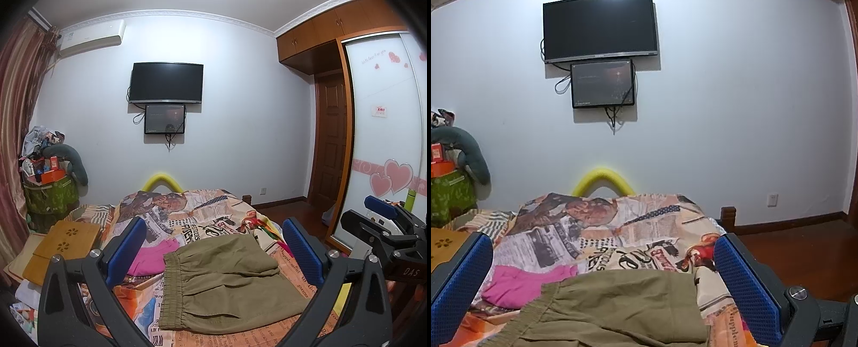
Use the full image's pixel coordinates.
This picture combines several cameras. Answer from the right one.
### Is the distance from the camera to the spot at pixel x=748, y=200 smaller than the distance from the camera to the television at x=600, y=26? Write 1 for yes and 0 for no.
0

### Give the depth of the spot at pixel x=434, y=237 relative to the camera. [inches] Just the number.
32.1

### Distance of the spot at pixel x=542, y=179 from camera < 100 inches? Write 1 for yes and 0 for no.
1

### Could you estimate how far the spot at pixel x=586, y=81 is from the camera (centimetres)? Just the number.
153.2

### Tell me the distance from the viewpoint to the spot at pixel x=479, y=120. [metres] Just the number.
1.614

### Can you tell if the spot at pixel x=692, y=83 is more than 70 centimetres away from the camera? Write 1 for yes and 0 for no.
1

